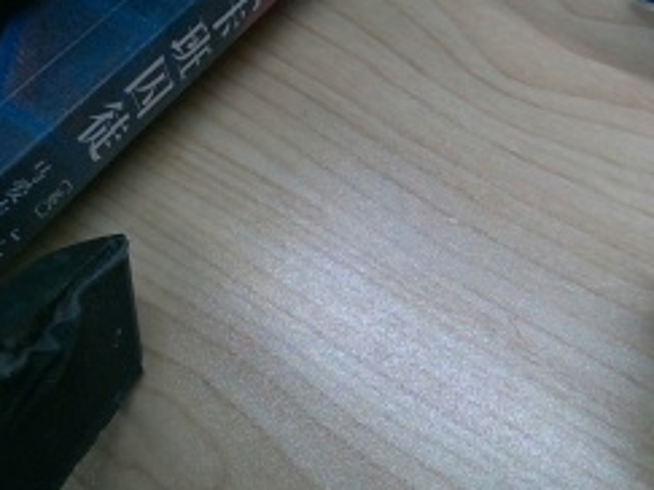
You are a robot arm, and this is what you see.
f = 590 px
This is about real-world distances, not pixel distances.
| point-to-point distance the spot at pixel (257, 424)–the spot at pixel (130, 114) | 0.05m |
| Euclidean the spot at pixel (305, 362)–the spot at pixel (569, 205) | 0.06m |
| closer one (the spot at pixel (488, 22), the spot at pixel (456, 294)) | The spot at pixel (456, 294) |
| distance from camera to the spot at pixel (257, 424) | 0.09m |
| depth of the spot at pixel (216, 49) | 0.11m |
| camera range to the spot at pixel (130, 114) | 0.10m |
